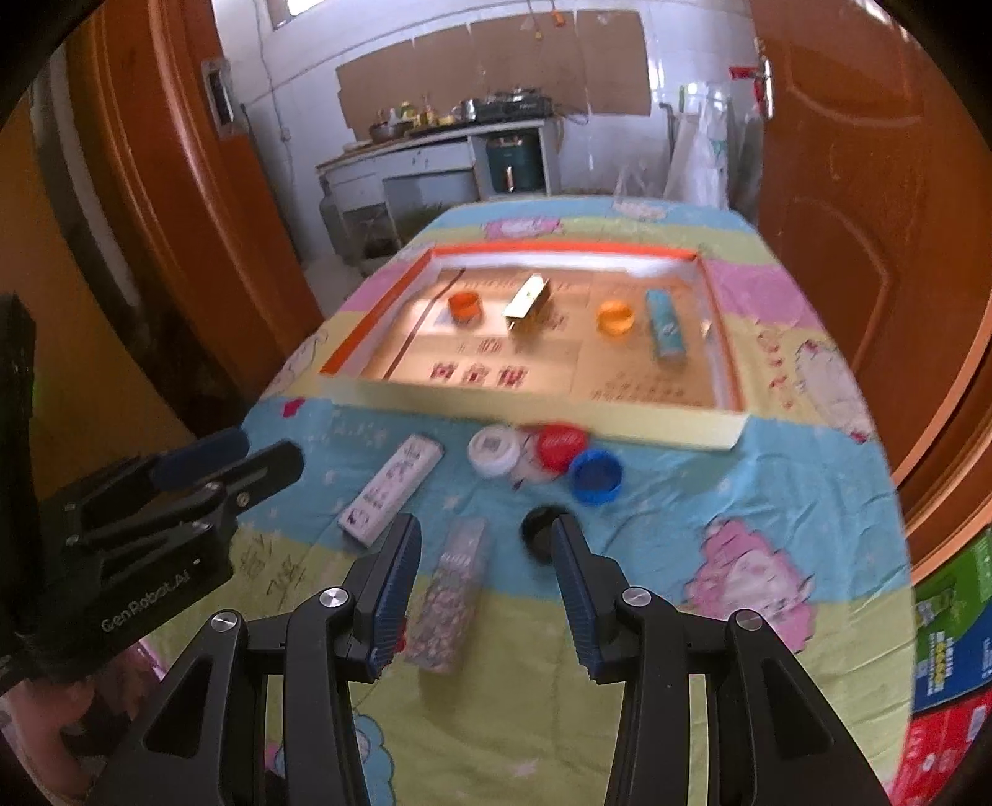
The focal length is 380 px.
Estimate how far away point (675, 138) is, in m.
1.368
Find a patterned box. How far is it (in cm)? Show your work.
Location: (449, 595)
Opposite edges: (428, 585), (476, 601)
Apparent size = sqrt((476 - 428)^2 + (601 - 585)^2) = 51 px
Real size: about 2.3 cm
Depth = focal length * real size / apparent size = 380 * 2.3 / 51 = 17.1 cm
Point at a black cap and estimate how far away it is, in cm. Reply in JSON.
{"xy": [539, 527], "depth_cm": 18.8}
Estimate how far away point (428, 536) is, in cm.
20.6
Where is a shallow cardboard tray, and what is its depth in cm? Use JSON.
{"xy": [533, 406], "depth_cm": 22.6}
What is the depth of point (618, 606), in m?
0.074
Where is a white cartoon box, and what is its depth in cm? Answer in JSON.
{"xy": [392, 489], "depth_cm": 21.9}
